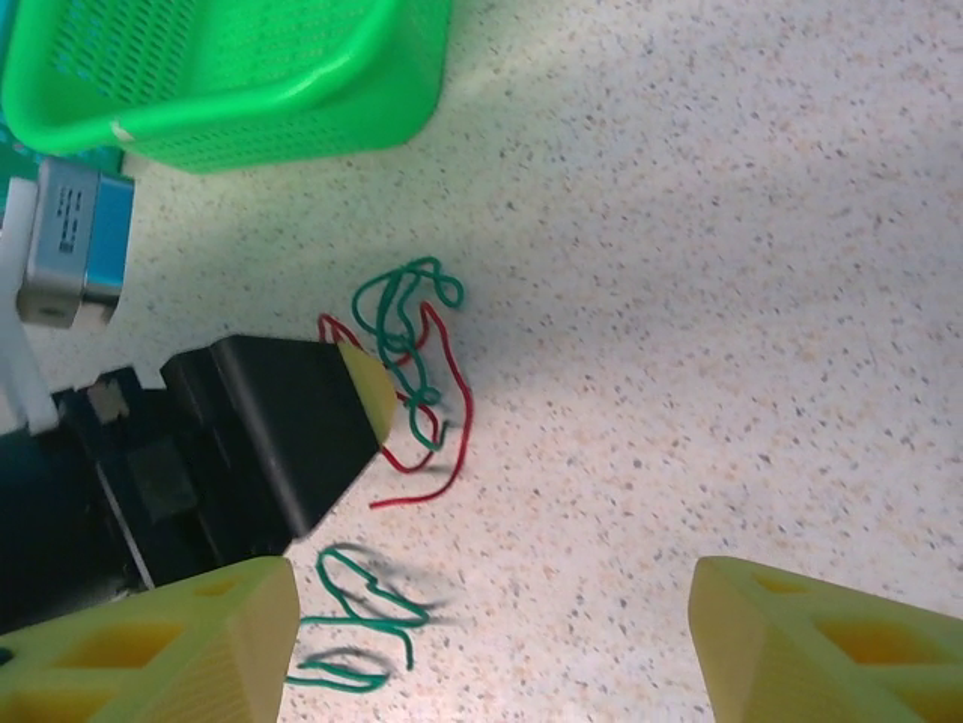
How far is the bright green basket at (271, 113) in front of your fingers, counting only the direction they point? Say it as you would aloud.
Answer: eight inches
From what the wrist cam shows, up or down to be dead-on the bright green basket at (271, 113)?
Answer: up
does the tool need to go right to center on the bright green basket at (271, 113)
Answer: no
